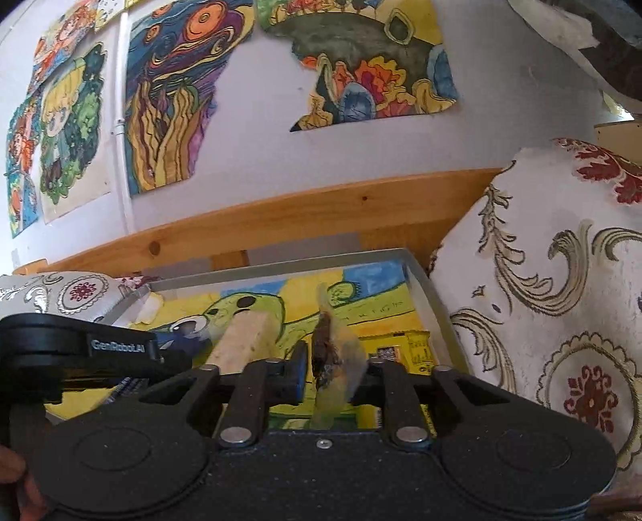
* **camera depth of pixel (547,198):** 17.3 cm
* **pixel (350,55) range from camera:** 33.9 cm
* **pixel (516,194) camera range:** 20.5 cm
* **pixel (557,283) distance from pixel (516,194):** 9.4 cm
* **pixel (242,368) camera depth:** 18.7 cm
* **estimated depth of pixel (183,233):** 36.0 cm
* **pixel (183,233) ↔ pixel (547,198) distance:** 39.7 cm
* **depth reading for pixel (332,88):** 35.8 cm
